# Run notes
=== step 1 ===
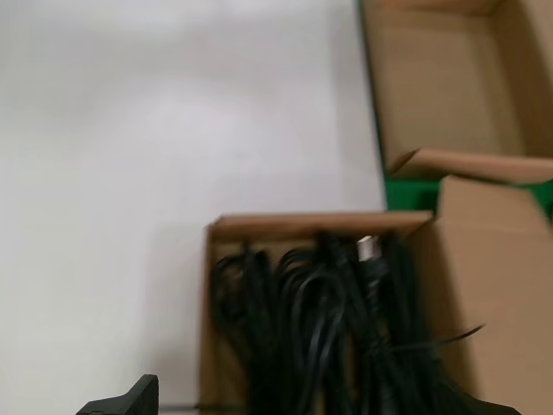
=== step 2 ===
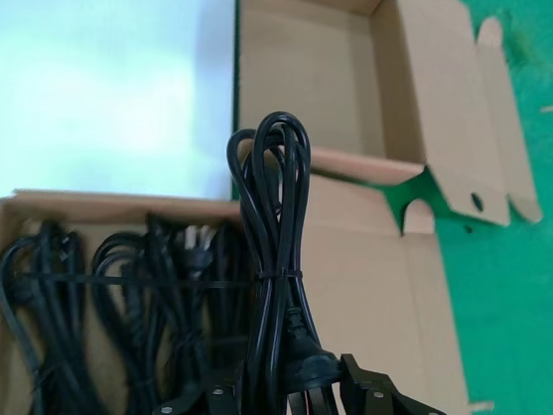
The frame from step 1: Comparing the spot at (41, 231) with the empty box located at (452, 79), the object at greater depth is the empty box located at (452, 79).
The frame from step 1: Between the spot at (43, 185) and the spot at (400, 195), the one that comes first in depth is the spot at (43, 185).
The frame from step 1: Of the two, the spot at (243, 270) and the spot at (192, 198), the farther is the spot at (192, 198).
